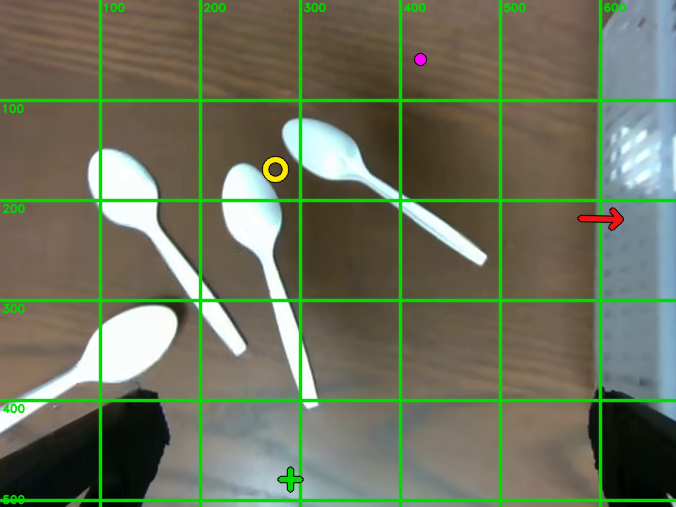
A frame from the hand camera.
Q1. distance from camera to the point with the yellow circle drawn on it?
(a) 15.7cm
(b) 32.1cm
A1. b

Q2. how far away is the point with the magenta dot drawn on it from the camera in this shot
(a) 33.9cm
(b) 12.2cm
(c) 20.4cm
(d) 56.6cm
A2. a

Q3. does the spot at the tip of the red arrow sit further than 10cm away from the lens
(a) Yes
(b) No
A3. a

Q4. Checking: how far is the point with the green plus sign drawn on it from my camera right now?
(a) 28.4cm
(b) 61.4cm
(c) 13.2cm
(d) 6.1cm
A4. a

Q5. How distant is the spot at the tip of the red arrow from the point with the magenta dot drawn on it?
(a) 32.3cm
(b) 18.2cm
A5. b

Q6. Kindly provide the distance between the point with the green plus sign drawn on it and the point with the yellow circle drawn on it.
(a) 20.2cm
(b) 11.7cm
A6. a

